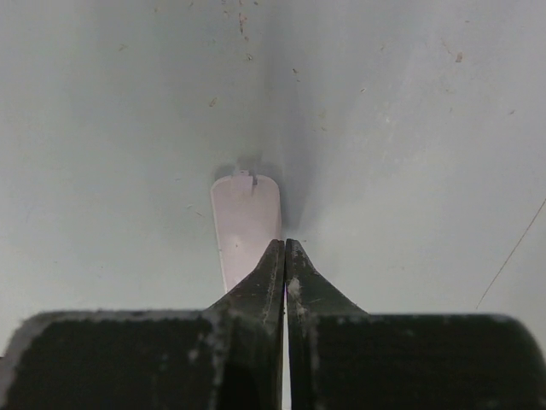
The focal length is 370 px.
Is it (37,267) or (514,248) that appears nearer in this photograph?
(514,248)

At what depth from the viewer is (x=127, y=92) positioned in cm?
13.6

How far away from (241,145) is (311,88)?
3.4 cm

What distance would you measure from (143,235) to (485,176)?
0.143 meters

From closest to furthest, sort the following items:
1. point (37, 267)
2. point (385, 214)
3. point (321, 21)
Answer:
point (321, 21), point (385, 214), point (37, 267)

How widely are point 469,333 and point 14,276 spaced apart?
7.95 inches

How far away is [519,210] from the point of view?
14.4 centimetres

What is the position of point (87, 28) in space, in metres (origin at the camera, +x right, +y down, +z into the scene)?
(-0.064, -0.061, 0.128)

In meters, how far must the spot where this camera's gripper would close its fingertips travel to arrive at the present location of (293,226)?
0.011

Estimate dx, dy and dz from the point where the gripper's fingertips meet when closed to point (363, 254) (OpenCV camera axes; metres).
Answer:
(0.034, 0.003, 0.008)

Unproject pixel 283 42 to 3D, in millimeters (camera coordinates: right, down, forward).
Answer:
(4, -55, 125)

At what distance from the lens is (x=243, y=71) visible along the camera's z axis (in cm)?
13.0

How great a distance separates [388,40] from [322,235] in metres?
0.078

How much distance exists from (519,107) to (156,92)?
0.131 meters

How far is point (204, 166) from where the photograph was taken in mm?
146

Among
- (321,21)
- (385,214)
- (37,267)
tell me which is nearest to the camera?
(321,21)

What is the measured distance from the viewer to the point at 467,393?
0.029 m

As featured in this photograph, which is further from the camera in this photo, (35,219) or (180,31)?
(35,219)

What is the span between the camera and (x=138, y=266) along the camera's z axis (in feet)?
0.553

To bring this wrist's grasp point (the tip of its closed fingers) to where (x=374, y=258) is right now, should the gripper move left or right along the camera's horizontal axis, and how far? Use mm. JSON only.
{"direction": "right", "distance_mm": 39}

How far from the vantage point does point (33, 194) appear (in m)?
0.157

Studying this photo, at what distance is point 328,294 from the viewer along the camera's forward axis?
0.089 m

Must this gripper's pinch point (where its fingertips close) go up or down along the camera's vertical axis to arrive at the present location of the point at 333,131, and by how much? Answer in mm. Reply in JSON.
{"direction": "up", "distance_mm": 45}

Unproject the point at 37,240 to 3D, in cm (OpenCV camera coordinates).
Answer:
(-10.5, 1.6, 16.6)

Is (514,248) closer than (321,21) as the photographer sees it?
No

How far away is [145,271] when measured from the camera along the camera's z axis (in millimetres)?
170
